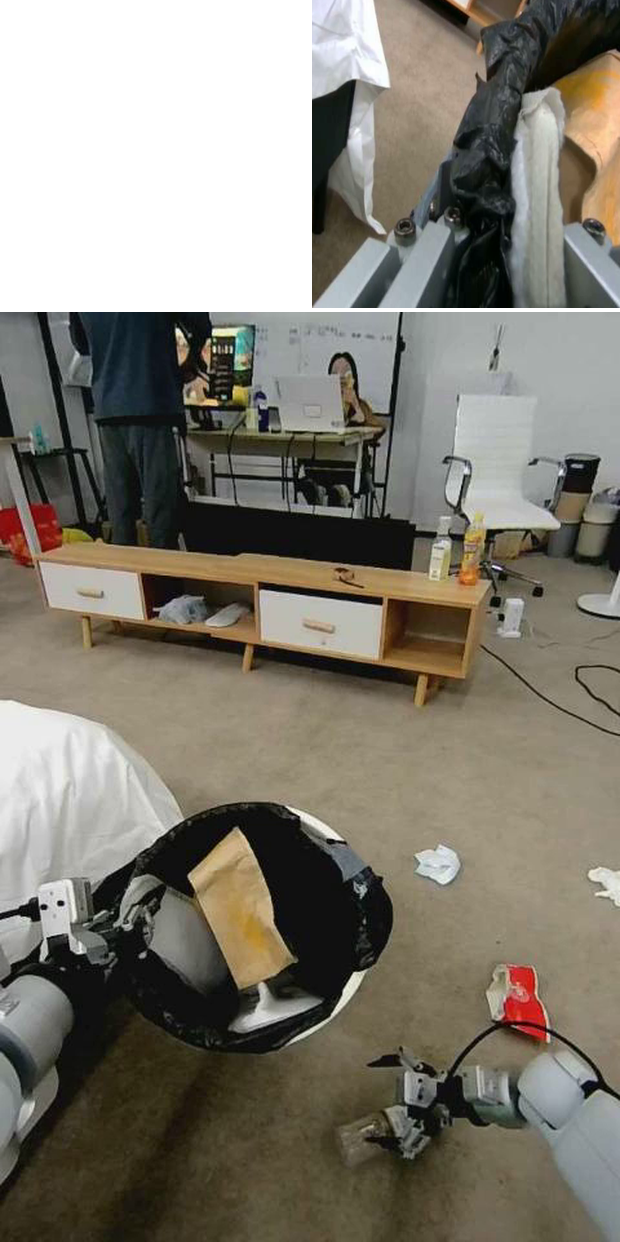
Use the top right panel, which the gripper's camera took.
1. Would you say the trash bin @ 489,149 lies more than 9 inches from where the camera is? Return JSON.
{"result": false}
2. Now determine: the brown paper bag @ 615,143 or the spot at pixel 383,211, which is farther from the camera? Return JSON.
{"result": "spot at pixel 383,211"}
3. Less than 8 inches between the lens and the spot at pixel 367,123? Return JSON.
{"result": false}
